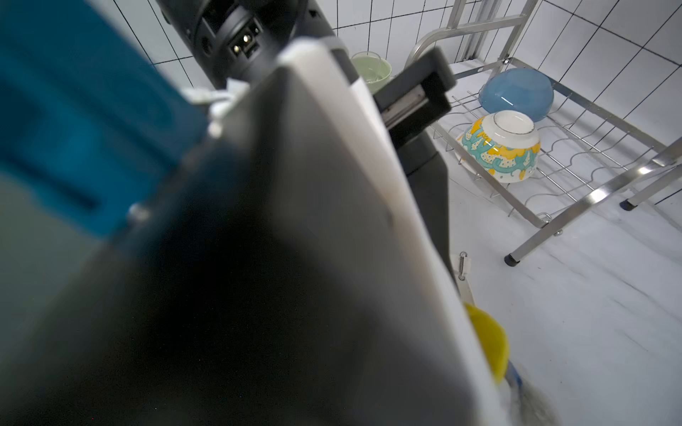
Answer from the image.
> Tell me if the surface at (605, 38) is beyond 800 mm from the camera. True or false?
False
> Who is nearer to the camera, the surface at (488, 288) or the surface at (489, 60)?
The surface at (488, 288)
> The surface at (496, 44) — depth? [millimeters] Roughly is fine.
618 mm
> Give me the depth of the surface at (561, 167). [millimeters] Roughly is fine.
427 mm
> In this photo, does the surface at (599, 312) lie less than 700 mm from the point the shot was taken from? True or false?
True
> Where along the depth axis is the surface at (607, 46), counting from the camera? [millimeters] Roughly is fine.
413 mm
